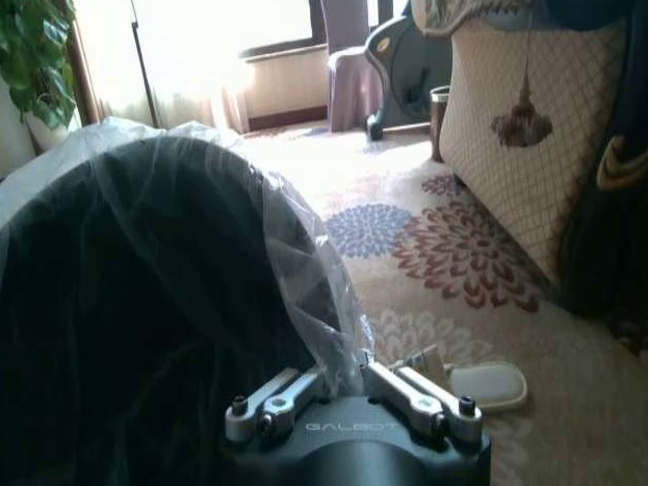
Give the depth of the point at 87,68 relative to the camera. 2.847 metres.
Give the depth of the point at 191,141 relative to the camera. 0.198 metres.
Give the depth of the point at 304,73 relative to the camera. 3.074 metres.
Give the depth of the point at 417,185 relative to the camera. 1.514 metres.
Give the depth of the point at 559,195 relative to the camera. 0.727 metres.
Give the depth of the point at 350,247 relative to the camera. 1.163 metres.
